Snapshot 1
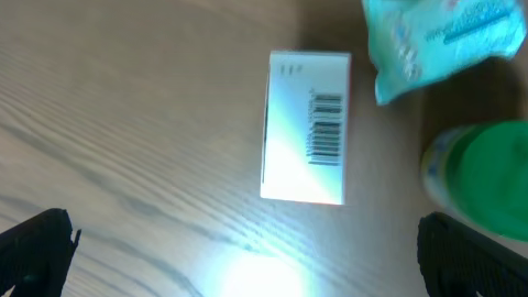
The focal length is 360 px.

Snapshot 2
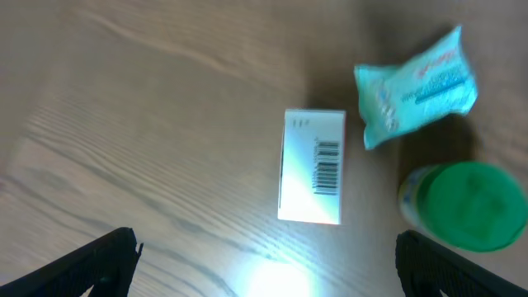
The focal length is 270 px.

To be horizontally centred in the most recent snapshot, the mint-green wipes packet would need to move left.
